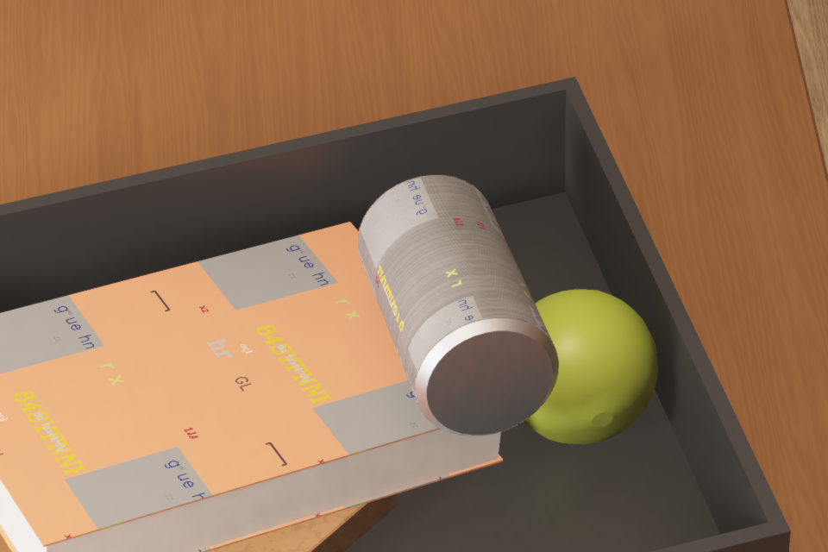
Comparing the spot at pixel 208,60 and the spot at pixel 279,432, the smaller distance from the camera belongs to the spot at pixel 279,432.
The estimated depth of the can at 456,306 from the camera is 1.36 metres.
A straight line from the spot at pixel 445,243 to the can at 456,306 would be 0.05 metres long.
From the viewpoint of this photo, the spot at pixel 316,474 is 1.37 metres away.
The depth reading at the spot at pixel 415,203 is 1.42 metres.
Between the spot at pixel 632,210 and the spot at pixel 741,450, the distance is 0.15 metres.
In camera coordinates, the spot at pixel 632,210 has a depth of 1.46 metres.
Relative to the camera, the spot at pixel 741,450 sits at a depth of 1.36 metres.
